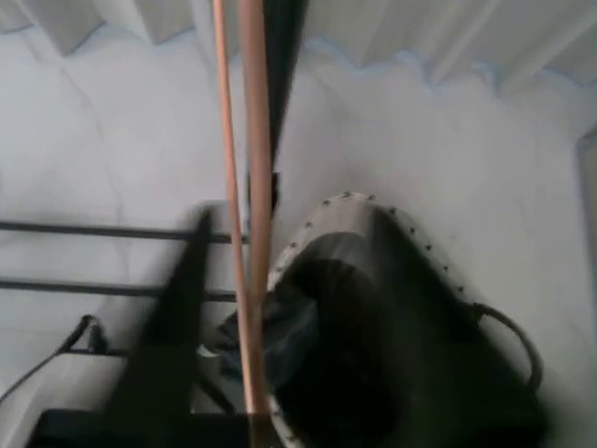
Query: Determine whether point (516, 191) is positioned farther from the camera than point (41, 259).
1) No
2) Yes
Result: 2
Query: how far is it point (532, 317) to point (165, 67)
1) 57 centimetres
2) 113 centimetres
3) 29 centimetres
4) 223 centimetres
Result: 2
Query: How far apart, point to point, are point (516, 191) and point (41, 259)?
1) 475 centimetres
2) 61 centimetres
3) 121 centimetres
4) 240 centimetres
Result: 3
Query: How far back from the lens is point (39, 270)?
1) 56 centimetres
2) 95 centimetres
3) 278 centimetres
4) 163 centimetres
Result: 2
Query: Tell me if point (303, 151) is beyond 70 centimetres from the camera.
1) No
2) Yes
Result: 2
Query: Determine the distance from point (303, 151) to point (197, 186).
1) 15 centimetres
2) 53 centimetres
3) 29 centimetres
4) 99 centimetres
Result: 3
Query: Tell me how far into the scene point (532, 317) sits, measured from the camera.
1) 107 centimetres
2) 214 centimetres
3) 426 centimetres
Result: 1
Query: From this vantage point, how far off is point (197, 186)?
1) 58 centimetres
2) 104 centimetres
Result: 2
